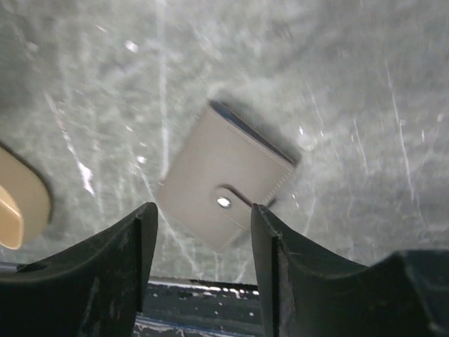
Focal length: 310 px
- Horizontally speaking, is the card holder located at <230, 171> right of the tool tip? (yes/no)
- Yes
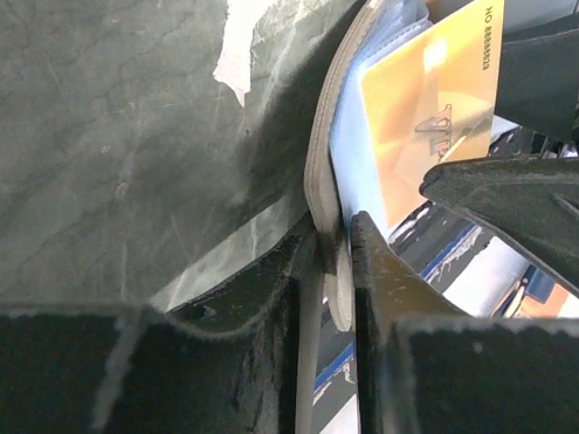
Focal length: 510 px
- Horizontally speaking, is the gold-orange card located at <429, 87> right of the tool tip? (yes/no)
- Yes
